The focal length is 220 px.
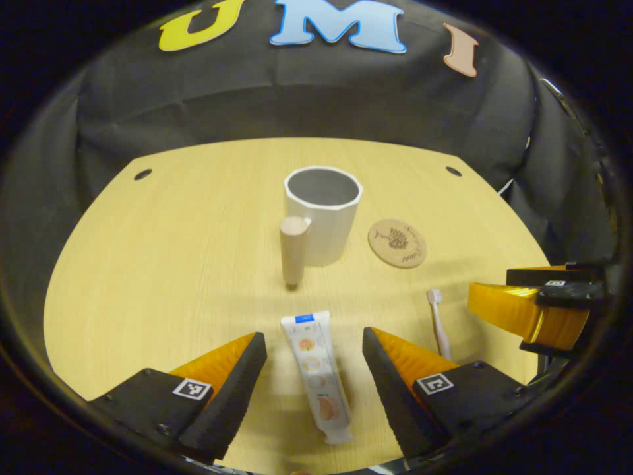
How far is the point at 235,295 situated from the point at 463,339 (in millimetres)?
307

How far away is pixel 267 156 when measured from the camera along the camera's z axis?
1.519ft

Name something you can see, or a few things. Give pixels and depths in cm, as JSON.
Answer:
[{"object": "toothpaste", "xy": [314, 374], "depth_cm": 16.2}, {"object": "cup", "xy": [323, 212], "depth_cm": 19.6}, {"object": "desktop", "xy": [165, 264], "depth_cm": 23.8}]

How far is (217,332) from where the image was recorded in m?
0.190

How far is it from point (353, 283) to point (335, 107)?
584 mm

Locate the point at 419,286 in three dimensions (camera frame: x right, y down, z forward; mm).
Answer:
(142, 76, 255)

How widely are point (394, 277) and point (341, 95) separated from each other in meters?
0.594

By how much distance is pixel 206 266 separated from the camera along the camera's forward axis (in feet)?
0.806

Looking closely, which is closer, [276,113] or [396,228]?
[396,228]

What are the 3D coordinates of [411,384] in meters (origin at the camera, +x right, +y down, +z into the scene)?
(0.046, 0.079, 0.068)

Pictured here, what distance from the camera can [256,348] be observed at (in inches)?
4.76

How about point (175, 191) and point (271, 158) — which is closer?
point (175, 191)

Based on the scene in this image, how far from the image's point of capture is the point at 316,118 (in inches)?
21.64

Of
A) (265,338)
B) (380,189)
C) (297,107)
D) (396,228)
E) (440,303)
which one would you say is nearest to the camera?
(265,338)

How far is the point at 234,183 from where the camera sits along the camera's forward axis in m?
0.376

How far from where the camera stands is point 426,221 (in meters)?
0.346

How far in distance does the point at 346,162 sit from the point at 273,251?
32.3 cm

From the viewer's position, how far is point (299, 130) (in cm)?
57.6
